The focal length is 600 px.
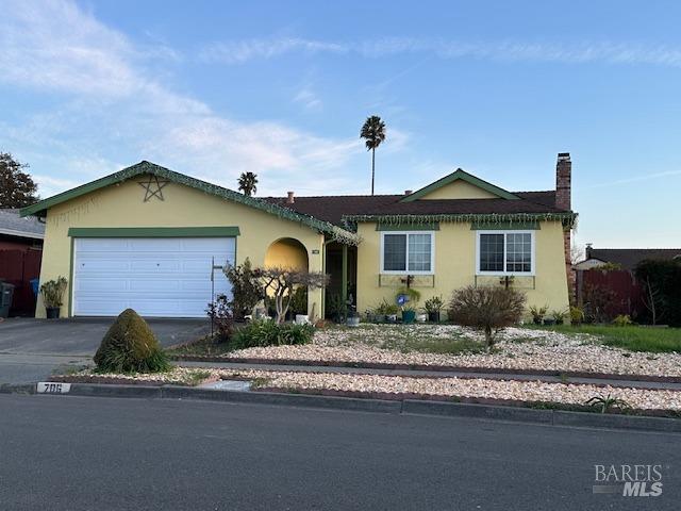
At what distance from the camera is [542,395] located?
27.2ft

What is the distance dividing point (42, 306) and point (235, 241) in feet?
20.9

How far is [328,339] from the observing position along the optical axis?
13.8 metres

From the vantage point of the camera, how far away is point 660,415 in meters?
7.25

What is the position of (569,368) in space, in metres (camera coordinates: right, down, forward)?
(3.93, 1.94, 10.32)

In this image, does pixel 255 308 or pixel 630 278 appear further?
pixel 630 278

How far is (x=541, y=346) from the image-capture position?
12836mm

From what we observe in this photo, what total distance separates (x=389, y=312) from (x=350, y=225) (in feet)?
10.7

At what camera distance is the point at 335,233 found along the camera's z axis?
17.0m

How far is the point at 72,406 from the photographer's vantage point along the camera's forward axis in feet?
27.0

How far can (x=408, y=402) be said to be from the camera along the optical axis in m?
8.02

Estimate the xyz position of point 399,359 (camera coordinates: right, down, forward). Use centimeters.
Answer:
(110, 193, 1123)

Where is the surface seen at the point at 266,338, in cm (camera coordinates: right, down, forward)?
(-158, 176, 1284)

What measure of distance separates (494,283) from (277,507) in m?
14.9

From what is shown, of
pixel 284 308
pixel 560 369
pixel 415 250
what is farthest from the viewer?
pixel 415 250

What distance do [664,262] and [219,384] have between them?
51.9ft

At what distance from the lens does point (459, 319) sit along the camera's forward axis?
11.8 meters

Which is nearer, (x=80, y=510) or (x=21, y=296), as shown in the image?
(x=80, y=510)

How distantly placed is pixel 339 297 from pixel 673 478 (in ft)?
45.2

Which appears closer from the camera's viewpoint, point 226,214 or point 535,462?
point 535,462

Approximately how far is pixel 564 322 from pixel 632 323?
2670mm

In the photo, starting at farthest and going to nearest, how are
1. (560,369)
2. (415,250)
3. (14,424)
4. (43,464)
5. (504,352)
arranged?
(415,250) > (504,352) > (560,369) > (14,424) > (43,464)

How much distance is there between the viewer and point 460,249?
1862 centimetres
